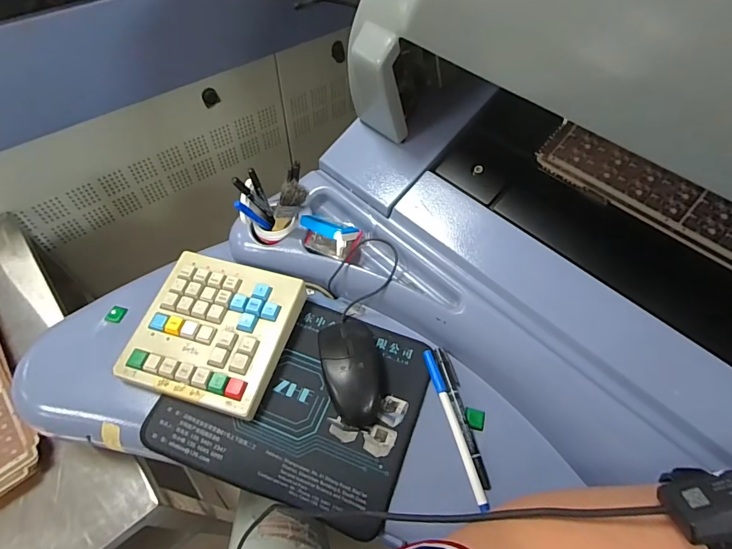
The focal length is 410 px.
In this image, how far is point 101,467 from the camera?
49.7 centimetres

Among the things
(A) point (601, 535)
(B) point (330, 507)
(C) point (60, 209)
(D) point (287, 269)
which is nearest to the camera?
(A) point (601, 535)

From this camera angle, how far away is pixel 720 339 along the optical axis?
40.7cm

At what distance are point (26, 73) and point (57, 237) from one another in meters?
0.358

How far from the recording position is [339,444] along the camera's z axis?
15.98 inches

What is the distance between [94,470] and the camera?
494 mm

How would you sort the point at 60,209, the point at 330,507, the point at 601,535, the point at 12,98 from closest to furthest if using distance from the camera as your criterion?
the point at 601,535, the point at 330,507, the point at 12,98, the point at 60,209

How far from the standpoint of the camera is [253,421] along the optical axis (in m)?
0.418

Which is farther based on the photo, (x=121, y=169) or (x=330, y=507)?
(x=121, y=169)

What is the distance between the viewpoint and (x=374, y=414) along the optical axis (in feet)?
1.374

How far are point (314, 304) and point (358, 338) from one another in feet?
0.276

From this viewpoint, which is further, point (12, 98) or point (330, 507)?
point (12, 98)

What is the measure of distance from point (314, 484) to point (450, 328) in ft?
0.678

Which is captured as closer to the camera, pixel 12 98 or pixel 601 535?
pixel 601 535

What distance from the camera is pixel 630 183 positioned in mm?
422

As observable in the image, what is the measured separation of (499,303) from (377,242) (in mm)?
156

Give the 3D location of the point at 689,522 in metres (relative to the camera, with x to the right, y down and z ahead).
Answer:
(0.197, 0.150, 0.249)

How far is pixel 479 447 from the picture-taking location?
0.414 meters

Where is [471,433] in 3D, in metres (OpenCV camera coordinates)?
(0.105, 0.159, 0.411)

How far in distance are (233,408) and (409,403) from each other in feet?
0.588

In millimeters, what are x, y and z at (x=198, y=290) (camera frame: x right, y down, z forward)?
(-192, 18, 471)

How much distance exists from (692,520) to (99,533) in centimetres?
55.7

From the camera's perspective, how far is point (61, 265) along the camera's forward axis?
86.0 cm
